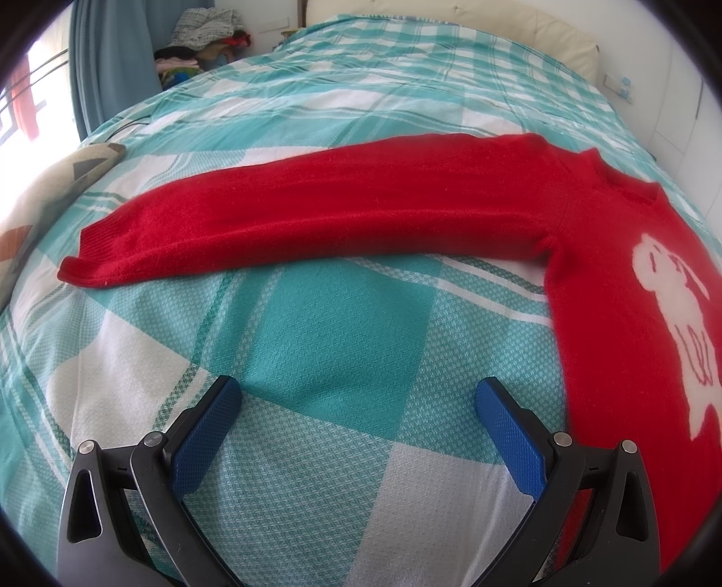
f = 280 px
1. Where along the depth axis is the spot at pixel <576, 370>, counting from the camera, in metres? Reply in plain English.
The camera is 0.093 m from the spot at pixel <576, 370>.
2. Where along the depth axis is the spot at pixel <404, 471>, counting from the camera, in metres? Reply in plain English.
The camera is 0.074 m from the spot at pixel <404, 471>.
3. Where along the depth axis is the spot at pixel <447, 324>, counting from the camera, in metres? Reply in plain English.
The camera is 0.107 m from the spot at pixel <447, 324>.
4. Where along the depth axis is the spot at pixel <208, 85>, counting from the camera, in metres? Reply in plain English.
The camera is 0.432 m from the spot at pixel <208, 85>.
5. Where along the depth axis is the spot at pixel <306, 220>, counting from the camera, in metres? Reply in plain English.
The camera is 0.132 m from the spot at pixel <306, 220>.
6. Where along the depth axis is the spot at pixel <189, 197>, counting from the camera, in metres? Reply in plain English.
The camera is 0.152 m from the spot at pixel <189, 197>.
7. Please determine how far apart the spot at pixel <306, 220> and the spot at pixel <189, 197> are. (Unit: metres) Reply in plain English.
I'd say 0.093 m.
